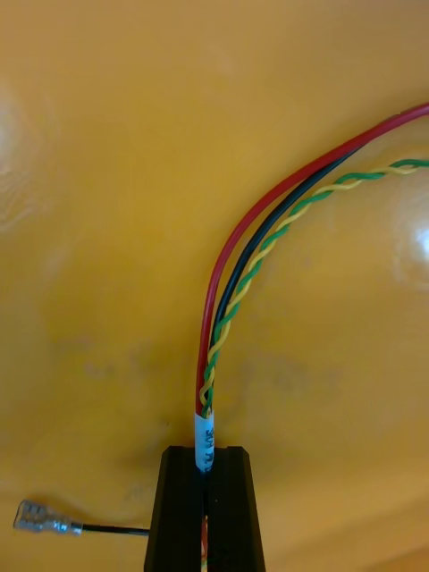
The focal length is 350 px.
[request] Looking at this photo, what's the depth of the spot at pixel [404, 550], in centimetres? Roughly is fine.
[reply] Somewhere near 15cm.
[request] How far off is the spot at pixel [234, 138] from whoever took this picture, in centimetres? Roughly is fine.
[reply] I'd estimate 7cm.
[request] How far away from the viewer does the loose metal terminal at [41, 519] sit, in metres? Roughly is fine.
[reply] Depth: 0.11m.
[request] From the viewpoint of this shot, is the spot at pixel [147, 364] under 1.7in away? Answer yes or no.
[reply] no
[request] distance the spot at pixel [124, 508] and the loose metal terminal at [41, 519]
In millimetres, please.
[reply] About 27mm.
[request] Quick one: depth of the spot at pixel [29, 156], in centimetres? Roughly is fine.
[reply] Close to 6cm.
